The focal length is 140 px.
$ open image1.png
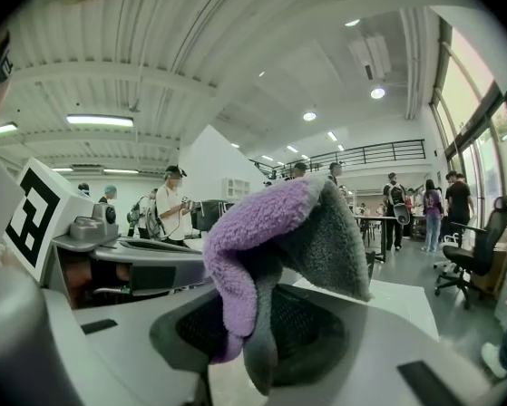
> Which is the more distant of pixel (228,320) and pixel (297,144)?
Pixel (297,144).
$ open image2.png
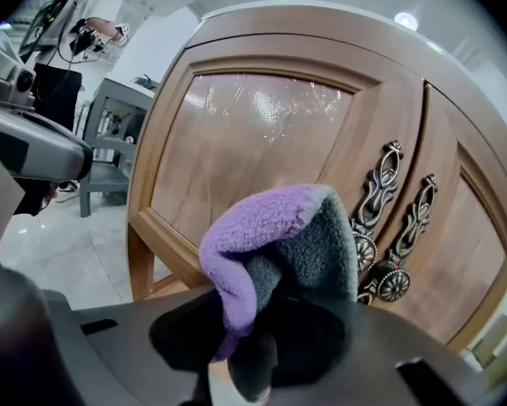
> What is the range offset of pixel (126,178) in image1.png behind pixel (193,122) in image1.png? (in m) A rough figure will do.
1.5 m.
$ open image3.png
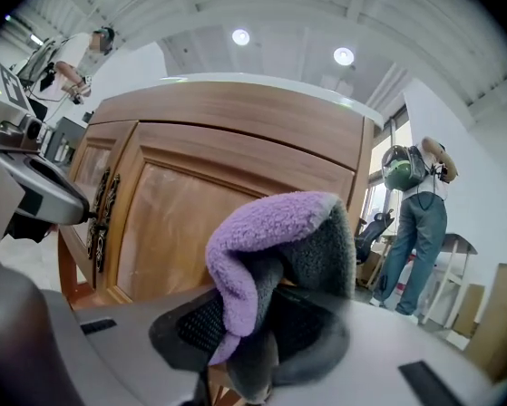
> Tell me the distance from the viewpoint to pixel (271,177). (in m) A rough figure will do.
0.1 m.
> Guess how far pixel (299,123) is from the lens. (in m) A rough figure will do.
0.1 m.
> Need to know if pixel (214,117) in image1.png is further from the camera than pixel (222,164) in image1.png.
No.
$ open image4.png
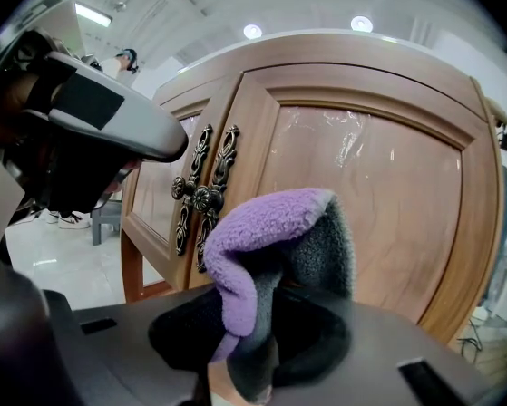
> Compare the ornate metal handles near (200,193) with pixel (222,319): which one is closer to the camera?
Pixel (222,319).
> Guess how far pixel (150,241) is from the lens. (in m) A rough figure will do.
0.2 m.
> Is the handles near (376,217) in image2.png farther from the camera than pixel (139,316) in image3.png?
Yes.
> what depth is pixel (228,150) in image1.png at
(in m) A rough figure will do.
4.1 m.
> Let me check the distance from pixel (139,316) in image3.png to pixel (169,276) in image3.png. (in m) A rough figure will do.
0.1 m.
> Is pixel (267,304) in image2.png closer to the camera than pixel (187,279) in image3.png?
Yes.
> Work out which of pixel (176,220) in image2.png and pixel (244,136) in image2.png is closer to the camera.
Pixel (244,136) in image2.png.
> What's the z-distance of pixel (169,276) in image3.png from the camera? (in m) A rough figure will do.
0.1 m.
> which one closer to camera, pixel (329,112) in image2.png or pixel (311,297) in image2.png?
Pixel (311,297) in image2.png.
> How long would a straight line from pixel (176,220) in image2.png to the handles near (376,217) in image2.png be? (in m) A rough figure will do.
0.2 m.
